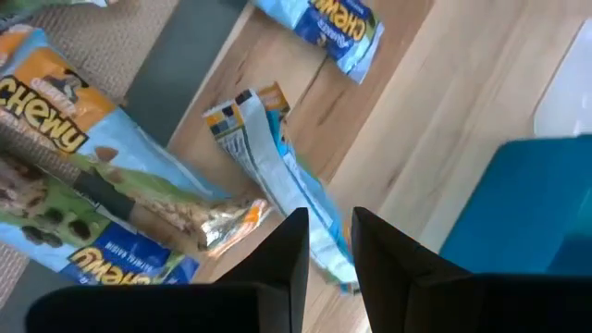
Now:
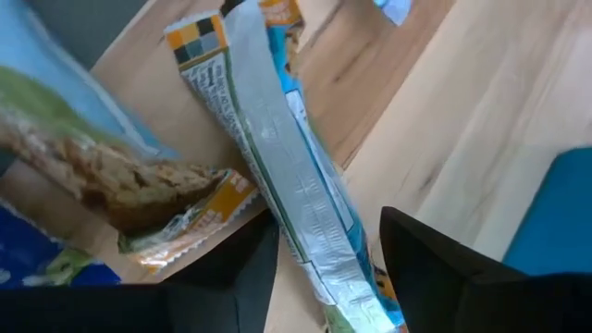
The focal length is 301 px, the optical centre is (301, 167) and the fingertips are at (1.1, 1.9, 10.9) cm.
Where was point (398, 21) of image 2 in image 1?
[359, 81]
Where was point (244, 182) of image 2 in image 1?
[263, 203]
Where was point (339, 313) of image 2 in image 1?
[330, 272]
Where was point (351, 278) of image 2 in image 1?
[333, 254]
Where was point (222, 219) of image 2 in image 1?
[253, 225]
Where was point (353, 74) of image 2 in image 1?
[332, 116]
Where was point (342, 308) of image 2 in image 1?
[331, 270]
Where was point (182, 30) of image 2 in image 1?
[214, 114]
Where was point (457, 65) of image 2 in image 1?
[413, 92]
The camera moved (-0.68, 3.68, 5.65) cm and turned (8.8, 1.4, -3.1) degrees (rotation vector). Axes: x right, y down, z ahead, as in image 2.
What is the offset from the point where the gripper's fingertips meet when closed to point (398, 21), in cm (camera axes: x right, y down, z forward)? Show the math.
Same point in image 1: (359, 81)
Lens distortion: small
With the camera's turn undone = (359, 81) rotated by (-8.8, -1.4, 3.1) degrees = (353, 132)
Disparity in y = 132 - 21 = 111 px
Pixels from centre = 132 - 167 = -35 px
Depth = (focal length · move down - pixels from centre · move ahead) / disparity = (301 · 3.68 - (-35) · 5.65) / 111 = (1107.68 - (-197.75)) / 111 = 1305.43 / 111 = 11.8 cm
Right of the camera = (x - centre x) · depth / focal length = (398 - 301) · 11.8 / 301 = 3.8 cm
Down from the camera = (y - centre y) · depth / focal length = (21 - 167) · 11.8 / 301 = -5.7 cm
From the fingertips = (right, down, depth) - fingertips = (3.8, -5.7, 11.8) - (1.1, 1.9, 10.9) = (2.7, -7.6, 0.9) cm
Between the fingers? no
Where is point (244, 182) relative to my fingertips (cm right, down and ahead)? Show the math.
Same point in image 1: (263, 203)
Lens distortion: small
With the camera's turn undone = (263, 203) rotated by (-8.8, -1.4, 3.1) degrees = (251, 249)
Disparity in y = 249 - 182 = 67 px
Pixels from centre = 249 - 167 = 82 px
Depth = (focal length · move down - pixels from centre · move ahead) / disparity = (301 · 3.68 - 82 · 5.65) / 67 = (1107.68 - 463.3) / 67 = 644.38 / 67 = 9.6 cm
Right of the camera = (x - centre x) · depth / focal length = (244 - 301) · 9.6 / 301 = -1.8 cm
Down from the camera = (y - centre y) · depth / focal length = (182 - 167) · 9.6 / 301 = 0.5 cm
From the fingertips = (right, down, depth) - fingertips = (-1.8, 0.5, 9.6) - (1.1, 1.9, 10.9) = (-2.9, -1.4, -1.3) cm
Between the fingers? maybe
